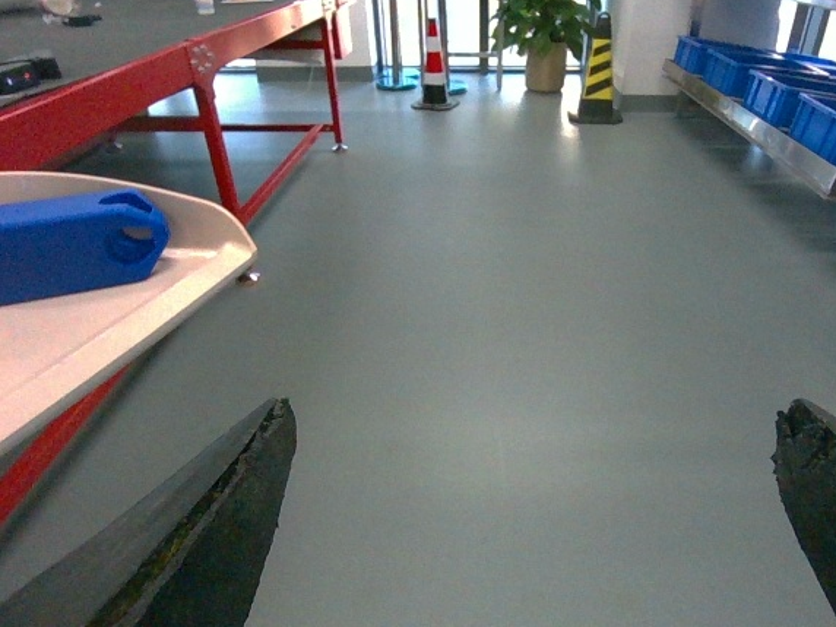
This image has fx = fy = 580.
Input: Camera view: the tray at x=66, y=342 left or right of the gripper?
Output: Left.
Input: how far in front of the tool tip is the tray at x=66, y=342, along the approach
A rough figure will do.
Output: 0.15 meters.
